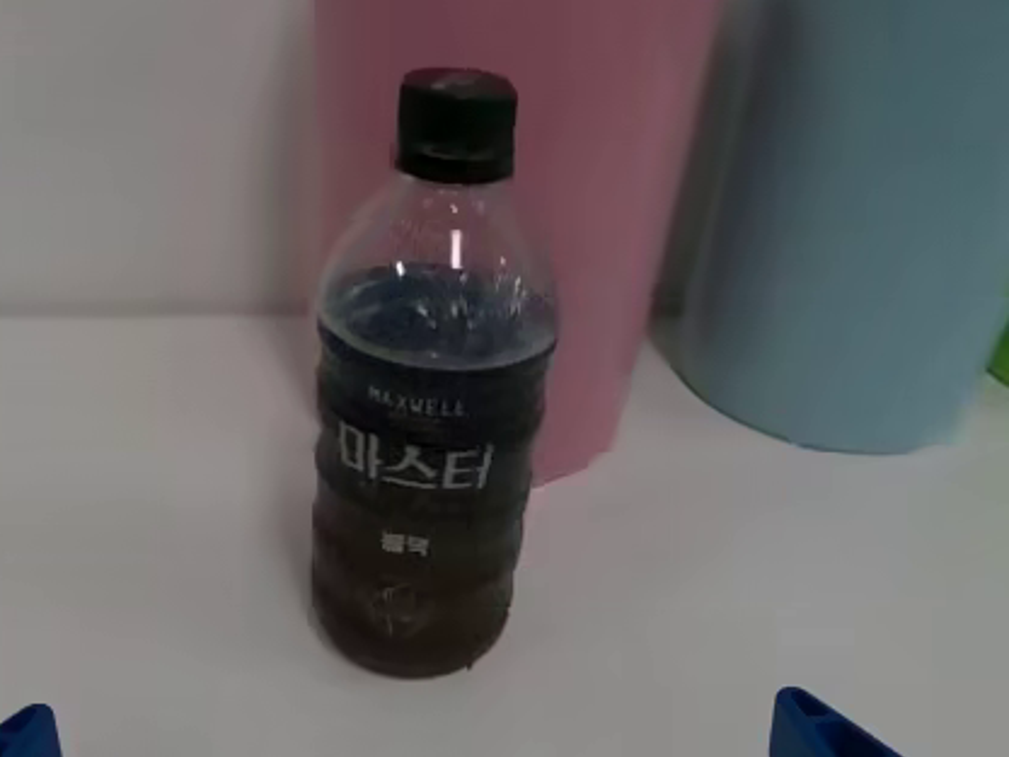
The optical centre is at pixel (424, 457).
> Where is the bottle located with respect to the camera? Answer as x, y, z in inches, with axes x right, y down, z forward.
[0.1, -1.2, 9.6]
